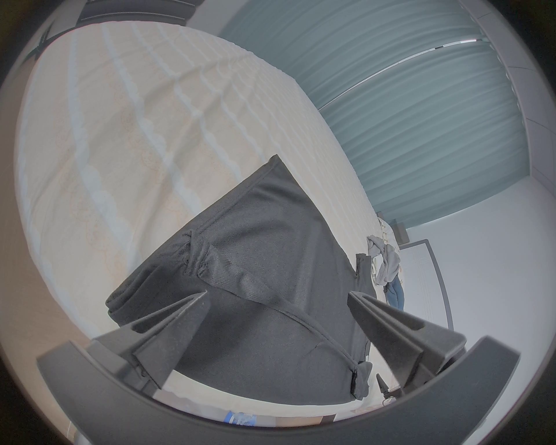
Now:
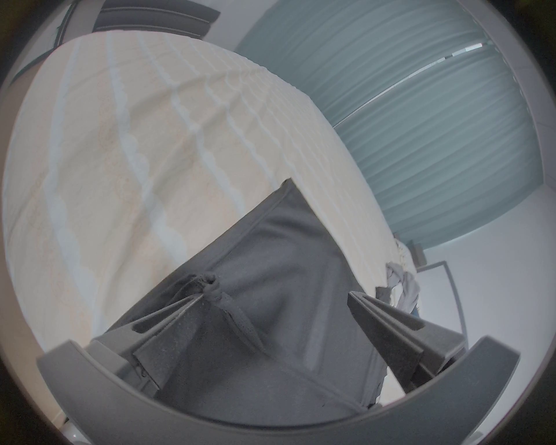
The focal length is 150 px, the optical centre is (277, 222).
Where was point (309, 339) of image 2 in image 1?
[297, 283]
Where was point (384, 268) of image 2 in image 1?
[365, 240]
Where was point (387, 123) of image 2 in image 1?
[373, 107]
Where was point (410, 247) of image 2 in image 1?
[392, 226]
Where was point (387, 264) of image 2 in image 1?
[369, 237]
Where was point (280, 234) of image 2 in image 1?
[270, 197]
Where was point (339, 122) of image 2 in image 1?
[326, 104]
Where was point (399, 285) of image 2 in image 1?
[379, 256]
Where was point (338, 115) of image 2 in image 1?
[325, 96]
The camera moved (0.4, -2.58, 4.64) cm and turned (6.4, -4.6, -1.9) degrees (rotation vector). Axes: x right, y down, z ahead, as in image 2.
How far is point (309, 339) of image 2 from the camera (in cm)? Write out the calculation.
Same point in image 1: (297, 283)
Lens distortion: too large to triangulate
Estimated depth: about 14.6 cm
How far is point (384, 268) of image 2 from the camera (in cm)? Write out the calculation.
Same point in image 1: (365, 240)
Lens distortion: too large to triangulate
Estimated depth: about 52.4 cm
